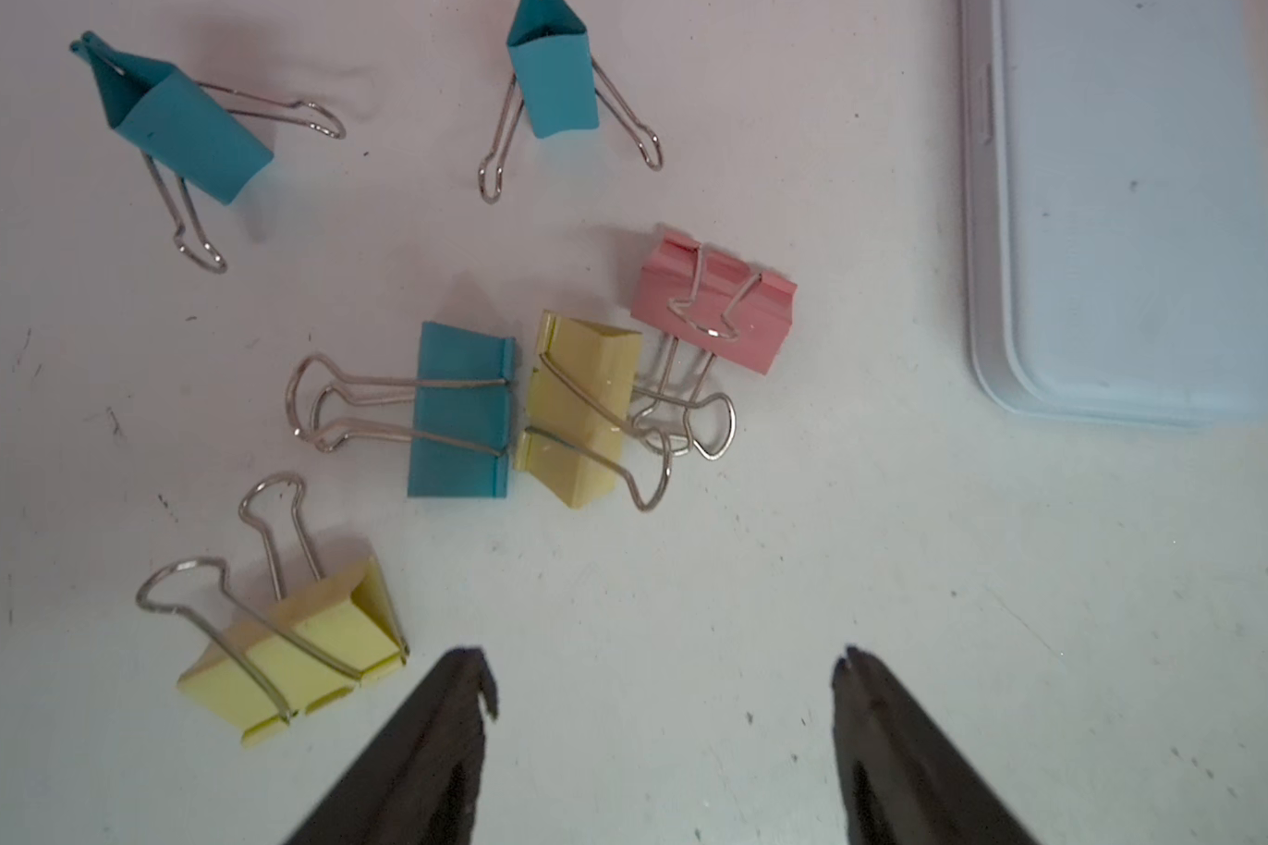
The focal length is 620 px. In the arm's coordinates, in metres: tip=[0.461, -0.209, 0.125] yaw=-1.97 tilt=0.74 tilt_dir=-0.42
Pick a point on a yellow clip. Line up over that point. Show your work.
Yellow clip: pixel (587, 356)
Spot straight below the gripper: (646, 600)
Gap right in the picture ≈ -0.018 m
Gap up in the picture ≈ 0.068 m
Picture right, in the arm's axes = (cos(yaw), sin(yaw)) = (cos(-1.97), sin(-1.97)) = (-0.389, -0.921)
Picture up, in the arm's axes = (-sin(yaw), cos(yaw)) = (0.921, -0.389)
Move = gap right × picture right + gap up × picture up = -0.018 × (-0.389, -0.921) + 0.068 × (0.921, -0.389) = (0.070, -0.010) m
Goal = tip + move = (0.461, -0.209) + (0.070, -0.010) = (0.531, -0.219) m
Distance to move = √(0.070² + (-0.010)²) = 0.071 m
Already lined up (within 0.02 m)? 0.071 ≥ 0.02, so no
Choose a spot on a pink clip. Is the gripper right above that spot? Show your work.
Pink clip: pixel (716, 302)
Spot straight below the gripper: (646, 600)
Gap right in the picture ≈ 0.022 m
Gap up in the picture ≈ 0.086 m
Picture right, in the arm's axes = (cos(yaw), sin(yaw)) = (cos(-1.97), sin(-1.97)) = (-0.389, -0.921)
Picture up, in the arm's axes = (-sin(yaw), cos(yaw)) = (0.921, -0.389)
Move = gap right × picture right + gap up × picture up = 0.022 × (-0.389, -0.921) + 0.086 × (0.921, -0.389) = (0.071, -0.054) m
Goal = tip + move = (0.461, -0.209) + (0.071, -0.054) = (0.532, -0.263) m
Distance to move = √(0.071² + (-0.054)²) = 0.089 m
Lined up (within 0.02 m)? 0.089 ≥ 0.02, so no
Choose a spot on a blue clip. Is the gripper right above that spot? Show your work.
Blue clip: pixel (555, 67)
Spot straight below the gripper: (646, 600)
Gap right in the picture ≈ -0.030 m
Gap up in the picture ≈ 0.157 m
Picture right, in the arm's axes = (cos(yaw), sin(yaw)) = (cos(-1.97), sin(-1.97)) = (-0.389, -0.921)
Picture up, in the arm's axes = (-sin(yaw), cos(yaw)) = (0.921, -0.389)
Move = gap right × picture right + gap up × picture up = -0.030 × (-0.389, -0.921) + 0.157 × (0.921, -0.389) = (0.156, -0.033) m
Goal = tip + move = (0.461, -0.209) + (0.156, -0.033) = (0.617, -0.242) m
Distance to move = √(0.156² + (-0.033)²) = 0.159 m
Lined up (within 0.02 m)? 0.159 ≥ 0.02, so no
